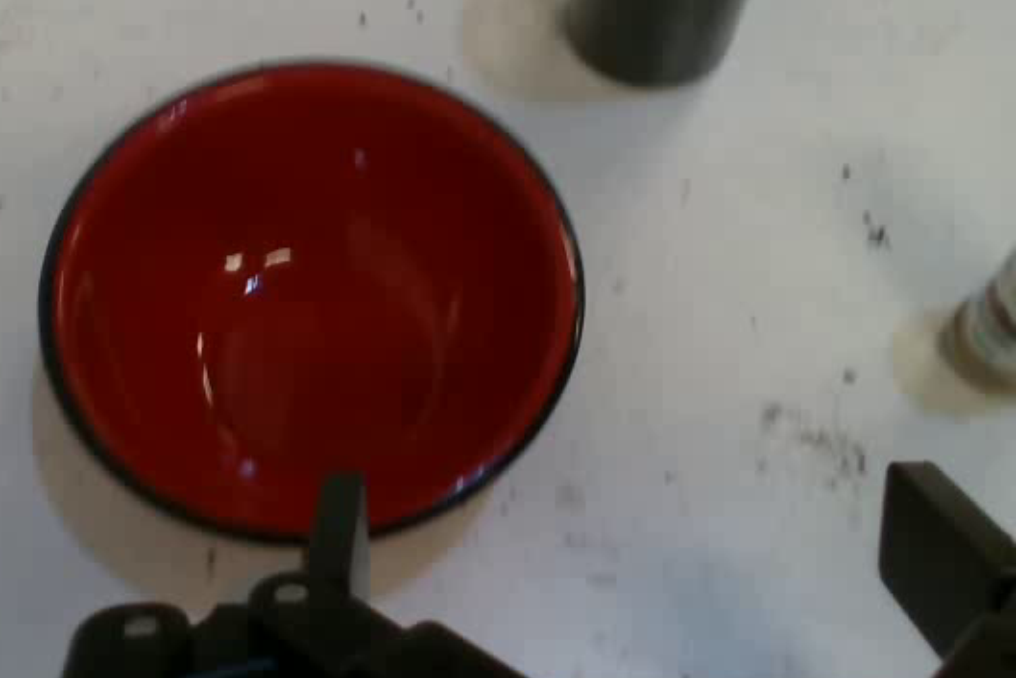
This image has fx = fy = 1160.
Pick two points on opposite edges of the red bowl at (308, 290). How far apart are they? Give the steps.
True size ≈ 15.5 cm
Edge pixels: (41, 302), (580, 302)
Size in pixels = 580 - 41 = 539 px
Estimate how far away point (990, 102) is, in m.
0.437
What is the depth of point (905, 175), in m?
0.423
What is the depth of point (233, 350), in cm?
39.0
